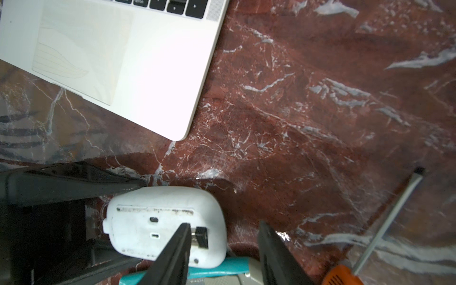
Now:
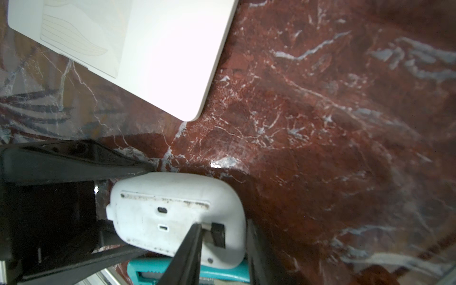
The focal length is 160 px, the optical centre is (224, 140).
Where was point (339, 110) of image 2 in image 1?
[292, 128]
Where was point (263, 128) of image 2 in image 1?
[238, 144]
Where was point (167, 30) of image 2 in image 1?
[157, 68]
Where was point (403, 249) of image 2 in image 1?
[344, 229]
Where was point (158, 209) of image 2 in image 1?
[150, 219]
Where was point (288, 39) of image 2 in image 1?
[253, 77]
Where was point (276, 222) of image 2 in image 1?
[253, 221]
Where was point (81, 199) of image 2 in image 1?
[73, 220]
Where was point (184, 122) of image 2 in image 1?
[173, 142]
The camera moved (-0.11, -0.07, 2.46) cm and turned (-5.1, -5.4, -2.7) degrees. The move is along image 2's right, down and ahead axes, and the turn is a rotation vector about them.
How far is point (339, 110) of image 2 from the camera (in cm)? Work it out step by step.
Same point in image 1: (292, 128)
Lens distortion: small
Without the rotation = (292, 128) rotated by (5.1, 5.4, 2.7) degrees = (312, 116)
Parallax in x = 312 - 339 = -27 px
Pixels from centre = 312 - 224 = 88 px
Depth = (focal length * move right - pixels from centre * move ahead) / parallax = (160 * (-0.11) - 88 * 2.46) / (-27) = (-17.6 - 216.48) / (-27) = -234.08 / (-27) = 8.7 cm
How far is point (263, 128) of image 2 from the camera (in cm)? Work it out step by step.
Same point in image 1: (238, 144)
Lens distortion: small
Without the rotation = (238, 144) rotated by (5.1, 5.4, 2.7) degrees = (254, 131)
Parallax in x = 254 - 263 = -9 px, too small to triangulate
Depth by eye ≈ 10.3 cm
